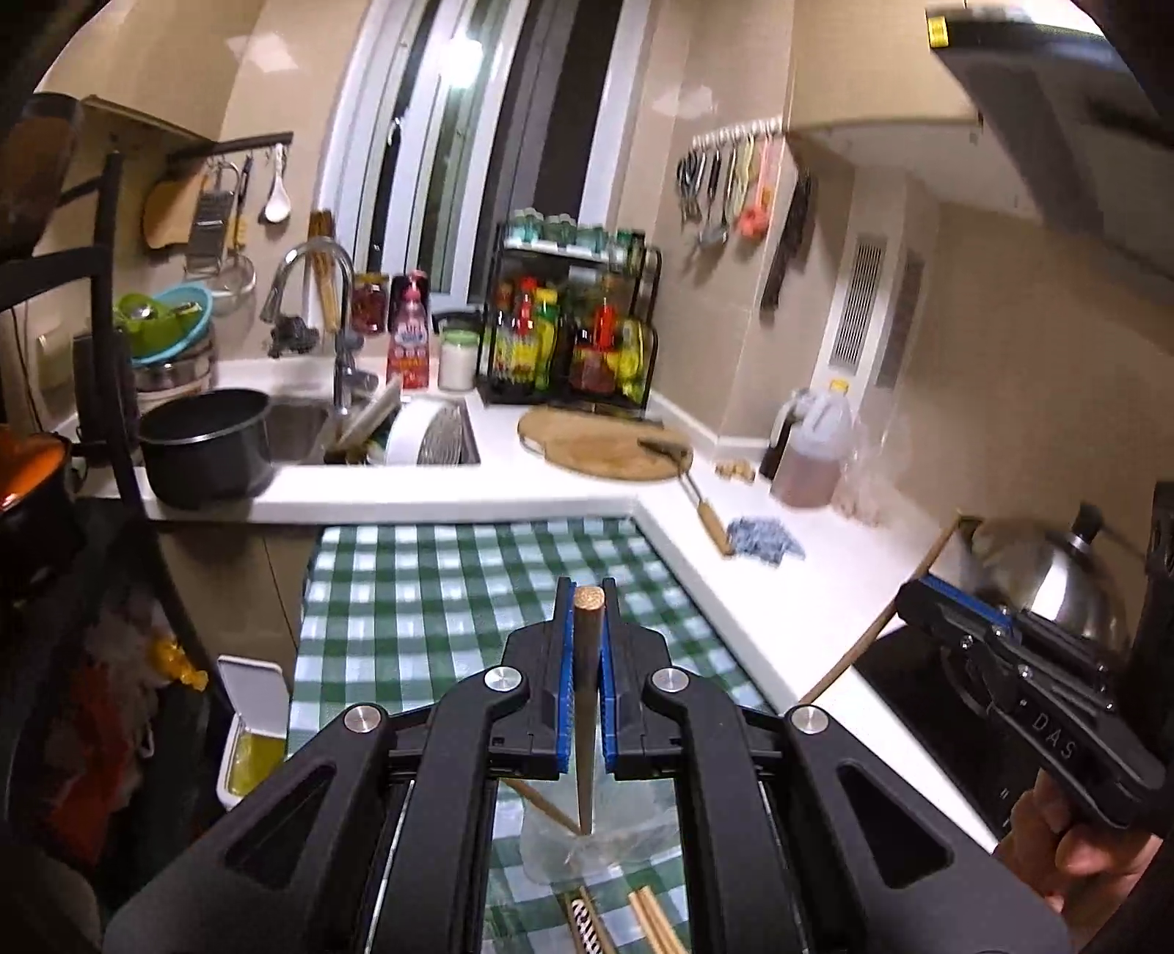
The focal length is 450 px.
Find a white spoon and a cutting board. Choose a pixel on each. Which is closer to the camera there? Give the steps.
White spoon: pixel (275, 210), depth ≈ 72.1 cm
Cutting board: pixel (593, 445), depth ≈ 82.9 cm
Depths: 72.1 < 82.9
Answer: white spoon
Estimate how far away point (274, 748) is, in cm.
62.0
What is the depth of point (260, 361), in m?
0.883
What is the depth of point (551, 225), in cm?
88.9
